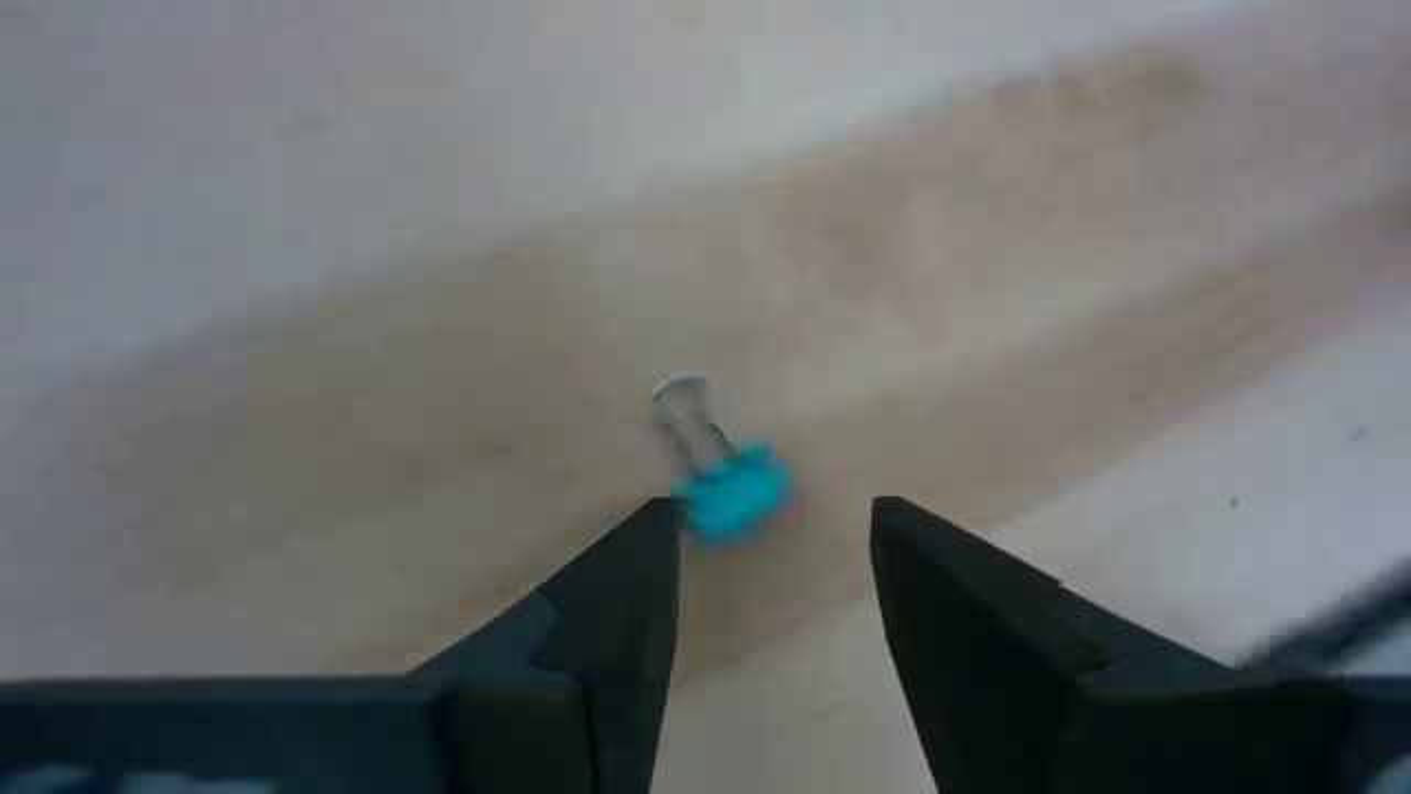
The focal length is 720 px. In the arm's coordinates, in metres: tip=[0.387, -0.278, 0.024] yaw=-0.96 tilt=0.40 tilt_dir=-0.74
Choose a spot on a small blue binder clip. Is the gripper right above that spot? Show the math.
Small blue binder clip: at (724, 490)
Where the gripper would land: (766, 518)
Gap right in the image ≈ -0.008 m
Gap up in the image ≈ 0.007 m
Image right, in the arm's axes = (cos(yaw), sin(yaw)) = (cos(-0.96), sin(-0.96)) = (0.574, -0.819)
Image up, in the arm's axes = (-sin(yaw), cos(yaw)) = (0.819, 0.574)
Move = gap right × image right + gap up × image up = -0.008 × (0.574, -0.819) + 0.007 × (0.819, 0.574) = (0.001, 0.011) m
New position = tip + move = (0.387, -0.278) + (0.001, 0.011) = (0.388, -0.267) m
Distance to move = √(0.001² + 0.011²) = 0.011 m
Lined up (within 0.02 m)? 0.011 < 0.02, so yes
